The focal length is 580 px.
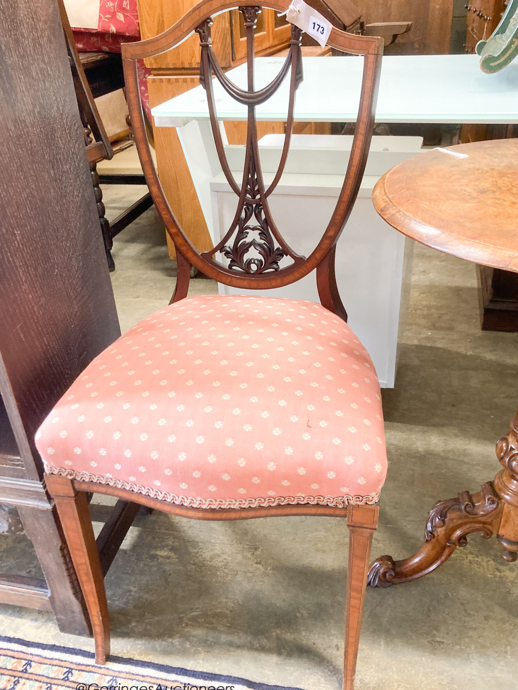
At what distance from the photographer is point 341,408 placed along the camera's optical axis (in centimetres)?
83

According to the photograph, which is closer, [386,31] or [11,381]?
[11,381]

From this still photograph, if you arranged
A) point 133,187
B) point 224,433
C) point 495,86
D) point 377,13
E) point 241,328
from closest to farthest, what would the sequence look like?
1. point 224,433
2. point 241,328
3. point 495,86
4. point 133,187
5. point 377,13

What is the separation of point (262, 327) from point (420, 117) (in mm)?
631

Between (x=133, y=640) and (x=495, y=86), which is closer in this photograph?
(x=133, y=640)

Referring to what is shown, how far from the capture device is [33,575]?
1264 millimetres

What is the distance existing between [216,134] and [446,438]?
100cm

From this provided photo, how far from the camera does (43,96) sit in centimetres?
94

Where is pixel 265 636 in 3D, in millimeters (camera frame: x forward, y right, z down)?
(1110, 12, 555)

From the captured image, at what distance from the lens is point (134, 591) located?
1.21 metres

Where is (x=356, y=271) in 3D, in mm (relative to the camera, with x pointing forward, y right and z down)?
(1551, 264, -198)

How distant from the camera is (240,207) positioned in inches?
43.7

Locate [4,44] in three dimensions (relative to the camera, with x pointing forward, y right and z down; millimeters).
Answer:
(832, -368, -436)

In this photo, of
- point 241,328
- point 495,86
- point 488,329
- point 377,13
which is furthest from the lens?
point 377,13

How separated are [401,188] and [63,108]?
605 millimetres

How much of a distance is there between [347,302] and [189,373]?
810 millimetres

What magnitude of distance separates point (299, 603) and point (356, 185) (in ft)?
2.70

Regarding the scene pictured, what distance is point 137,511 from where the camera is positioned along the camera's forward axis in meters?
1.33

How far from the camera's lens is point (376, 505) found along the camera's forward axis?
81 cm

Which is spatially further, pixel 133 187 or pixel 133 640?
pixel 133 187

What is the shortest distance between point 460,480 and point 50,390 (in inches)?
39.2

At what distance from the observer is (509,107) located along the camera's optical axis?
4.13 ft

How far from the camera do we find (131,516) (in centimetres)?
130
